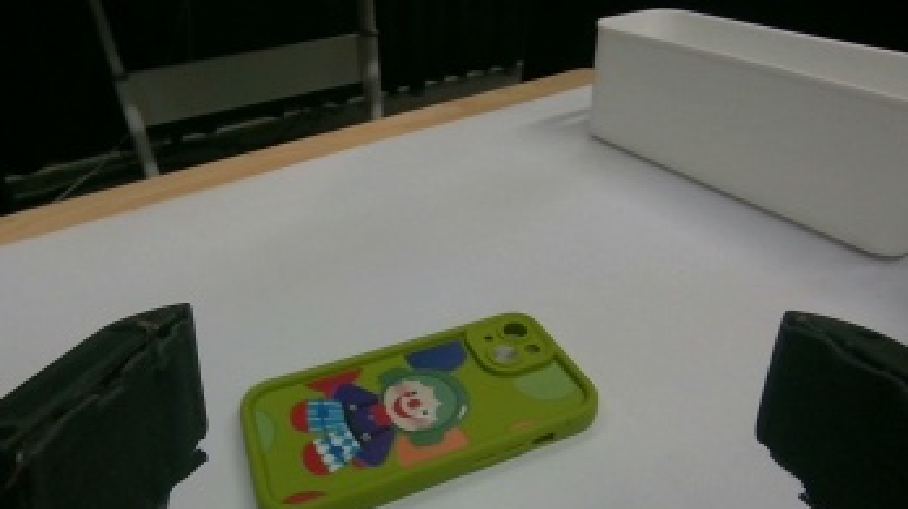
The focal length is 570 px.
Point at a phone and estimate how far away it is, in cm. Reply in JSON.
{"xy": [392, 418], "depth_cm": 24.3}
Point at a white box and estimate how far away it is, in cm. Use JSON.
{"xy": [820, 126], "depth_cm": 34.5}
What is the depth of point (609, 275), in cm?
34.3
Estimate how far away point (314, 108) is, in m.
2.30
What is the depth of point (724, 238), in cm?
37.4
